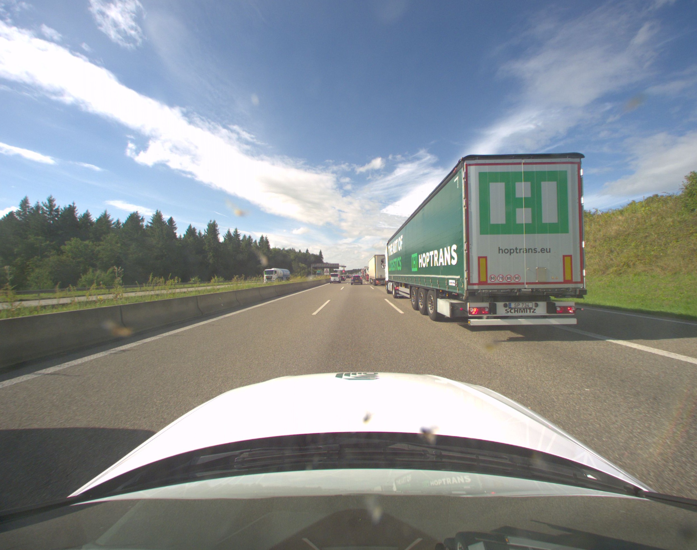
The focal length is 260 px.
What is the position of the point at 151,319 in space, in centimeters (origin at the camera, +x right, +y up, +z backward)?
(-647, -146, -836)

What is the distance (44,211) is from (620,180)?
411 feet

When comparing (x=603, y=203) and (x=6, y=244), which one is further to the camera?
(x=6, y=244)

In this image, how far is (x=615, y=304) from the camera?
1127cm

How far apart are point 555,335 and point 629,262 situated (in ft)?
51.3

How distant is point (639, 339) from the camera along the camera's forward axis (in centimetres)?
567

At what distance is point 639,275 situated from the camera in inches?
570

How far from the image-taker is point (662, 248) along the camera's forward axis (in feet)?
48.8

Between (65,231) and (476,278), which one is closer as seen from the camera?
(476,278)

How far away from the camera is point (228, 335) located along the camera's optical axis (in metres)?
6.94

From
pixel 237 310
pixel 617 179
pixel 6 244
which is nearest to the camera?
pixel 617 179

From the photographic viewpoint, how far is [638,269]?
1473cm

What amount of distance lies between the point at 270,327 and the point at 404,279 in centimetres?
707

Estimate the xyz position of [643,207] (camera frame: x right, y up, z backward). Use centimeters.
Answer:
(2147, 483, -1930)

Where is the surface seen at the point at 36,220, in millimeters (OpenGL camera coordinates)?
(-95541, 15655, -78644)

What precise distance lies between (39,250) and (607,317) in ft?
371

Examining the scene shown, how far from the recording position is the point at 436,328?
7.30 meters

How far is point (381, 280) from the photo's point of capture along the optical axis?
3294cm

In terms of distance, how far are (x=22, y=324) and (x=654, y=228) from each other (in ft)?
94.2

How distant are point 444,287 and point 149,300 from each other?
983 cm

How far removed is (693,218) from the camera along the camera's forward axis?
14.6 m

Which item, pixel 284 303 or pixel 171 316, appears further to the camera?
pixel 284 303

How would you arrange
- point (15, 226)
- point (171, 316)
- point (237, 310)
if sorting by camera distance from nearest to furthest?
point (171, 316), point (237, 310), point (15, 226)
